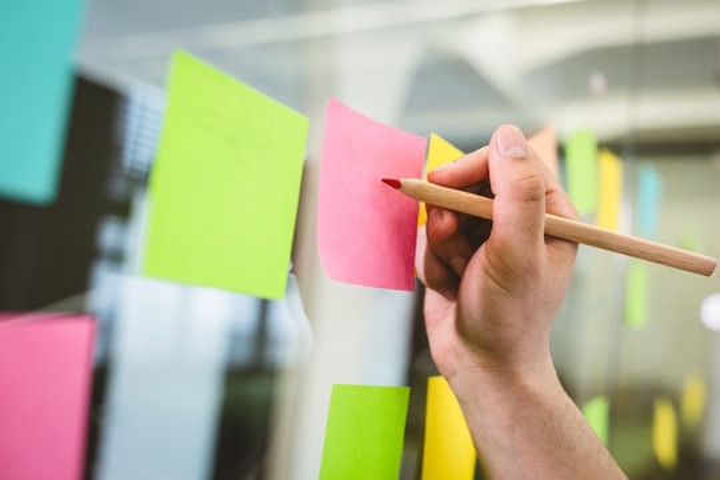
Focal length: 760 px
Give an estimate of the overall length of the pencil at x=559, y=227.
(a) 15.1 cm (b) 10.0 cm
Answer: a
Give an estimate of the overall length of the pink sticky note at x=367, y=202.
(a) 12.2 cm (b) 7.5 cm
Answer: b
Give an estimate of the overall length of the green sticky note at x=224, y=183.
(a) 63.7 cm (b) 15.9 cm (c) 31.8 cm (d) 7.9 cm
Answer: d
Checking: how far is the pink sticky note at x=367, y=202 from the pencil at x=559, y=227?
(a) 8.6 cm (b) 2.9 cm (c) 5.0 cm
Answer: a
depth from camera for the pink sticky note at x=367, y=202
(a) 71.3 cm (b) 33.1 cm (c) 15.4 cm
Answer: b
